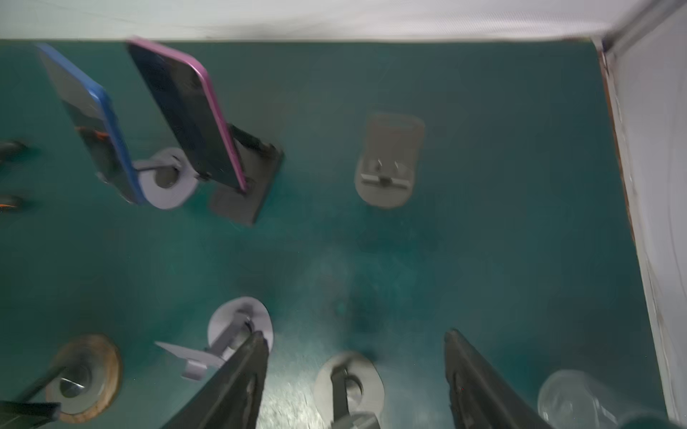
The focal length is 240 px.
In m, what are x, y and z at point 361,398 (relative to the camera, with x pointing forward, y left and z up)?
(0.292, -0.009, -0.217)

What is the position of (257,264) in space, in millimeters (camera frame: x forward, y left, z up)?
(331, 132, -73)

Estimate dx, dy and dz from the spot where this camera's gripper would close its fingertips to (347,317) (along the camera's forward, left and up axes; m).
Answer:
(0.219, 0.007, -0.084)

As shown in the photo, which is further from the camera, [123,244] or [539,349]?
[123,244]

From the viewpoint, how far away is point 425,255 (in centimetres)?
32.5

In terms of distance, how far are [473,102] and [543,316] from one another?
0.291 metres

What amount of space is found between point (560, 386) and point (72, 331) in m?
0.615

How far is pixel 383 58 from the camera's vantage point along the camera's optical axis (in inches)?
15.22

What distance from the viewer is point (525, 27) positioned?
0.378 m

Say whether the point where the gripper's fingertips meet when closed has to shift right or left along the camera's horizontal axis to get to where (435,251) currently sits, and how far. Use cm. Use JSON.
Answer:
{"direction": "right", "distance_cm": 11.1}

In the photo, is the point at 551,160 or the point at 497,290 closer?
the point at 497,290

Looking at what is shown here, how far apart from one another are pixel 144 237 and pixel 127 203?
5.9 centimetres

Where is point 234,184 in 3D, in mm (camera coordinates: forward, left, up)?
(295, 145, 26)

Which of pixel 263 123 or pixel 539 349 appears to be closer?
pixel 539 349

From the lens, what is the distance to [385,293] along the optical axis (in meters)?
0.318

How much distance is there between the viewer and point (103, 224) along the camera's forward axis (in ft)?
1.136

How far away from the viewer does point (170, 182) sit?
0.352m

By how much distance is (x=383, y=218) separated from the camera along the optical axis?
0.337 m

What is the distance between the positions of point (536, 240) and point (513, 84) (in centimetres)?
22.2

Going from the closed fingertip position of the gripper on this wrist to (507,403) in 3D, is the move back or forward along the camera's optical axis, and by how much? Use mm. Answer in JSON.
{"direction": "back", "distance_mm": 36}

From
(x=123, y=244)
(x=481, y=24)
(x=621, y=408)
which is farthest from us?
(x=481, y=24)

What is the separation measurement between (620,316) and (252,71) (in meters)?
0.606

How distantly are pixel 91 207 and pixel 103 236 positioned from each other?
4.9 cm

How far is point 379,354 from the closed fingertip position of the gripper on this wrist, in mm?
245

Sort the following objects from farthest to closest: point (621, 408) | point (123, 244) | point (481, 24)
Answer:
point (481, 24), point (123, 244), point (621, 408)

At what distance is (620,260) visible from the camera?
31.4 cm

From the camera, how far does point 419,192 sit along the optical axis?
342 mm
